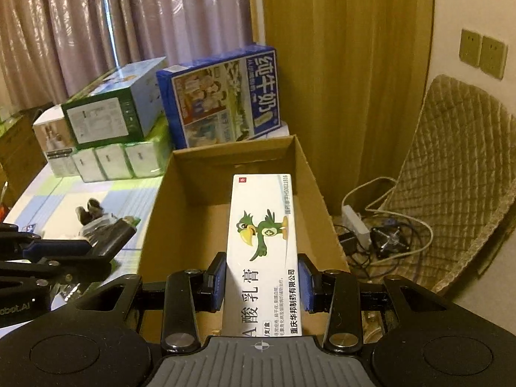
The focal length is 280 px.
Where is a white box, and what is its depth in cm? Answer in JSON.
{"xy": [261, 305], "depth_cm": 11.8}
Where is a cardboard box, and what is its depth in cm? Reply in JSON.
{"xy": [188, 226], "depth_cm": 48.4}
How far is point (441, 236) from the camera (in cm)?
61.1
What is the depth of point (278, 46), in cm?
66.2
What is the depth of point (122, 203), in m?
0.565
